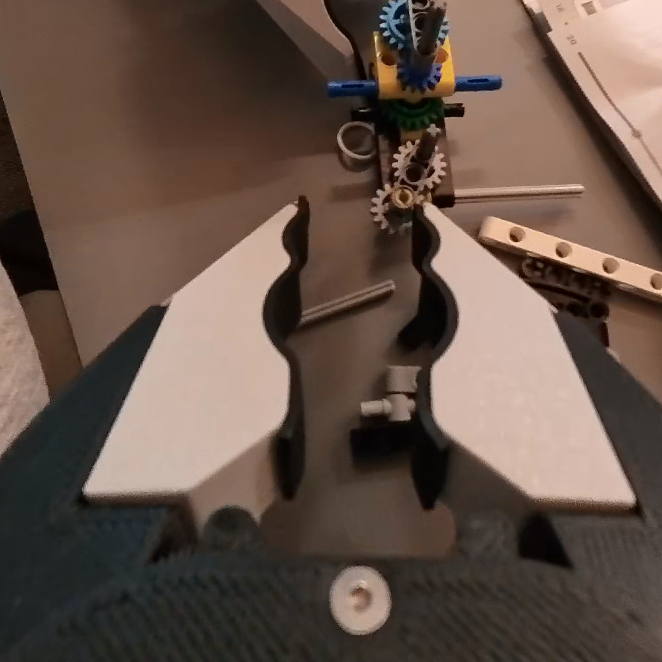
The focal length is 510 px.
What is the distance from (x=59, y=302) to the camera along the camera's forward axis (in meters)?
0.197

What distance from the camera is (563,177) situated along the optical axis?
0.171 meters

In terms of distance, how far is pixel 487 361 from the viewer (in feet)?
0.271

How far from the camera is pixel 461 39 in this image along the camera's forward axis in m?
0.178

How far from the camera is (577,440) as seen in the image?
71 mm

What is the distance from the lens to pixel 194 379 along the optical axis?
82 millimetres

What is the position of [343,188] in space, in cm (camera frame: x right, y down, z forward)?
(0.5, -5.3, 17.6)

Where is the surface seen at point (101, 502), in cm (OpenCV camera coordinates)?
(-2.8, 2.0, 6.9)

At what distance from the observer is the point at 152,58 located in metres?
0.186

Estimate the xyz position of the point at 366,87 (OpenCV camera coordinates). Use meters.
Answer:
(0.011, -0.077, 0.147)

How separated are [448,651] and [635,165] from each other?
0.170 meters

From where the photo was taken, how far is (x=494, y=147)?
0.174 metres

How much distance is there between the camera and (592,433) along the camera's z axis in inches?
2.82
